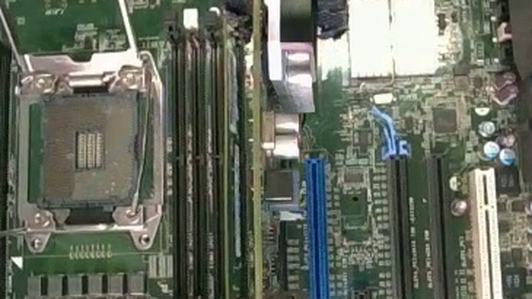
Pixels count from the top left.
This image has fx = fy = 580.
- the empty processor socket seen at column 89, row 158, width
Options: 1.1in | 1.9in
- 1.9in
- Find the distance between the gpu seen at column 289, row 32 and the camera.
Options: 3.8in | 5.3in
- 5.3in
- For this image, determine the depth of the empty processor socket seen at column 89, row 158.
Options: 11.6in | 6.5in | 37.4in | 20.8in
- 11.6in
